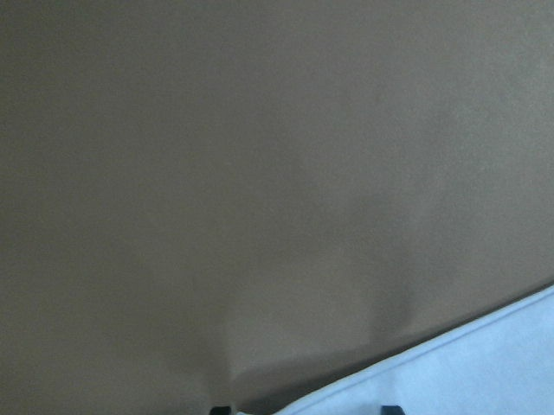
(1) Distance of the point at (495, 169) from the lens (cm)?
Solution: Approximately 16 cm.
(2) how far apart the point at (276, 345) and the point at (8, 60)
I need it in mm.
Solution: They're about 144 mm apart.
